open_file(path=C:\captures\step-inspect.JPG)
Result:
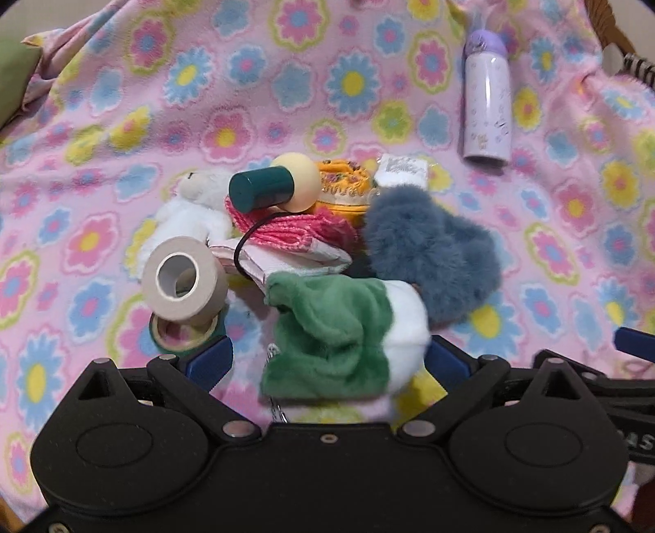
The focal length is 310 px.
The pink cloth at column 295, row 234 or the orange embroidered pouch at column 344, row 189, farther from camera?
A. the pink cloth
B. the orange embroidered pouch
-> B. the orange embroidered pouch
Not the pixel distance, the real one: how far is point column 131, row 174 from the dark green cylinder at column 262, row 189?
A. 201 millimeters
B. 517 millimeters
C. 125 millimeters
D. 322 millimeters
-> A. 201 millimeters
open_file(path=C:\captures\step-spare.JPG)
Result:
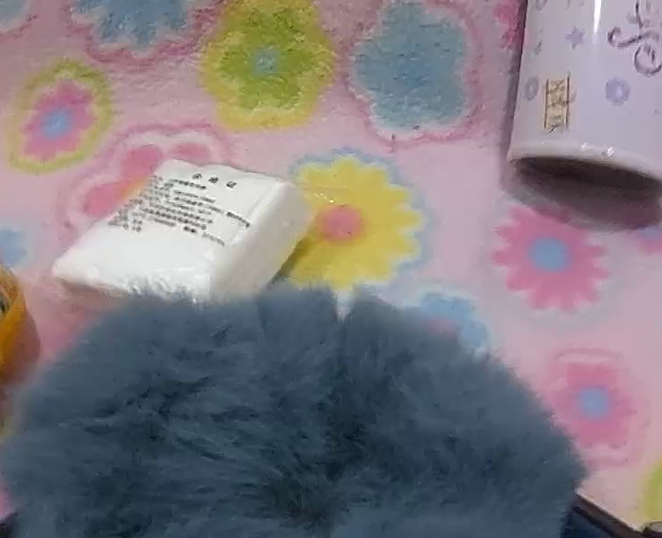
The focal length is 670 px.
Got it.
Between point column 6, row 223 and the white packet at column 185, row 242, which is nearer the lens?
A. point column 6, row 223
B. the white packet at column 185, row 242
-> B. the white packet at column 185, row 242
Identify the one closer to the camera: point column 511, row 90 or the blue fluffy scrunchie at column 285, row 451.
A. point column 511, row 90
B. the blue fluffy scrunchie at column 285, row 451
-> B. the blue fluffy scrunchie at column 285, row 451
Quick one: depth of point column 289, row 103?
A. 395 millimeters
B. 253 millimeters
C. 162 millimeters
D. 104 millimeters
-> B. 253 millimeters
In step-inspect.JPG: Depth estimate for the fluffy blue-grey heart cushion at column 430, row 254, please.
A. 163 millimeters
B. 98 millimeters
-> A. 163 millimeters
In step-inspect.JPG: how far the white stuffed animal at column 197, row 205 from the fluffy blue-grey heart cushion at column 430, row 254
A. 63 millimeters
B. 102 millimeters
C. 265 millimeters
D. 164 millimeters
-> D. 164 millimeters
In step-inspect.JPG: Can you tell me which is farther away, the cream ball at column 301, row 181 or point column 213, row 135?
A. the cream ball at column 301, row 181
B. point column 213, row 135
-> B. point column 213, row 135
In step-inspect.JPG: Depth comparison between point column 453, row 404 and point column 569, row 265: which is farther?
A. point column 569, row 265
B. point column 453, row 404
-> A. point column 569, row 265
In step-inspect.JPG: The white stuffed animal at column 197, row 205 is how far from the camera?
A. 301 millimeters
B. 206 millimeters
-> B. 206 millimeters
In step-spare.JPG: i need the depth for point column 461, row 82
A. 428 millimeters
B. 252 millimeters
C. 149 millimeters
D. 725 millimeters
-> B. 252 millimeters
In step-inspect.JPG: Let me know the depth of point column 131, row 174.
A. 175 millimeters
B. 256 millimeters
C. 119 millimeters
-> B. 256 millimeters
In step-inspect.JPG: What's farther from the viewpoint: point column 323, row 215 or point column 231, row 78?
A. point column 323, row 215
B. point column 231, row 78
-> B. point column 231, row 78
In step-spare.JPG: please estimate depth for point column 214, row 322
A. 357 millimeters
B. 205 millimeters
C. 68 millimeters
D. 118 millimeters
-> D. 118 millimeters
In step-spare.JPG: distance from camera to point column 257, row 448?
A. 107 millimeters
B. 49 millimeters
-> A. 107 millimeters
